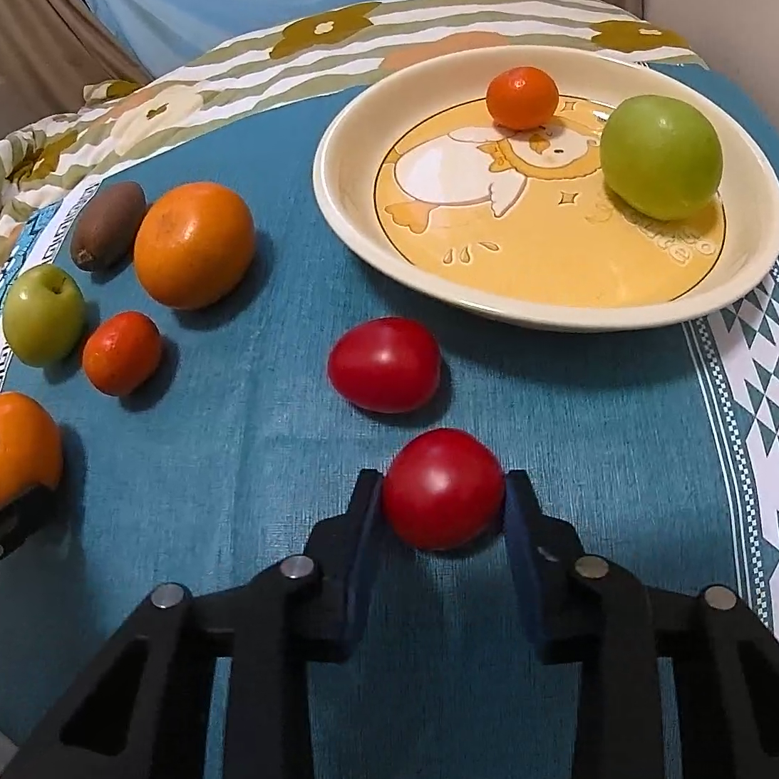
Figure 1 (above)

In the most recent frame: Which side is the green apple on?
right

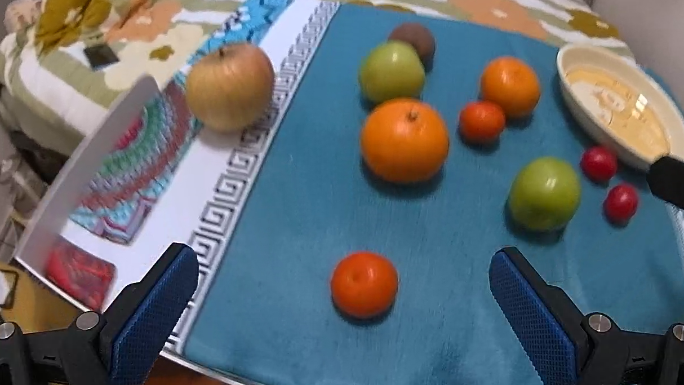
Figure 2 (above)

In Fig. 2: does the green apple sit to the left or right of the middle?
right

